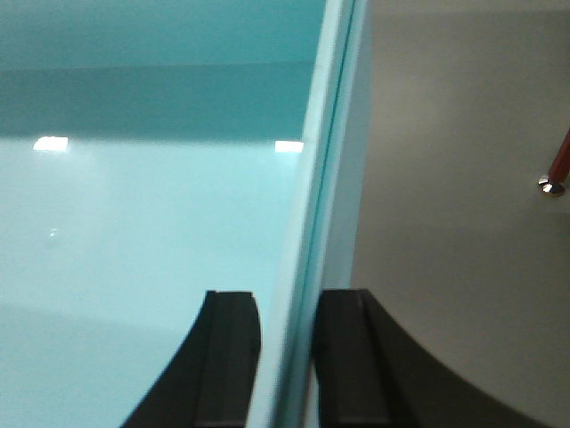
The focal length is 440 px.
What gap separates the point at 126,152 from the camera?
9.37 inches

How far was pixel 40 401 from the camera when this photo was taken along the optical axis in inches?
8.73

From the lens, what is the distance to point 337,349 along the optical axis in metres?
0.089

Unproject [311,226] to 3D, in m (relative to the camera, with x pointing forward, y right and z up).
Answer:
(0.121, 0.007, -0.007)

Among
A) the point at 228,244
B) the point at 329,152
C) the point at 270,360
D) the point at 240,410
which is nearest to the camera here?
the point at 240,410

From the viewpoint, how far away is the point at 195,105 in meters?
0.240

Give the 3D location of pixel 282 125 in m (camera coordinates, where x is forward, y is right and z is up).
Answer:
(0.233, -0.001, 0.040)

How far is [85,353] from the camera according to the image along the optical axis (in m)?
0.223

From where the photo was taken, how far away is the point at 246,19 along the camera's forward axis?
236mm

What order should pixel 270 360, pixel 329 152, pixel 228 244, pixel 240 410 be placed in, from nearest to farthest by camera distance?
pixel 240 410, pixel 270 360, pixel 329 152, pixel 228 244

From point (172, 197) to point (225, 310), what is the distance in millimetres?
144

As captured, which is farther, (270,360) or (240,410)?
(270,360)

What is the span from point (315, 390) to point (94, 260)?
0.162 m

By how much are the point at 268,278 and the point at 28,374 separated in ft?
0.434

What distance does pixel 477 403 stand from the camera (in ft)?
0.222

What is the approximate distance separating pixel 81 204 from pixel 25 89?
0.115 m

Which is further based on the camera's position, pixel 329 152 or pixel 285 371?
pixel 329 152

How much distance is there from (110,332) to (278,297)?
0.501ft

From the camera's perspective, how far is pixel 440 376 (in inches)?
2.95

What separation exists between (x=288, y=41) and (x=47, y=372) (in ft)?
0.688

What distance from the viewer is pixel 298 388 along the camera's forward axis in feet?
0.350

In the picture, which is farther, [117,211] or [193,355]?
[117,211]

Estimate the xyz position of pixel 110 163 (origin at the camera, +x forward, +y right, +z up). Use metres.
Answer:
(0.238, -0.093, 0.020)
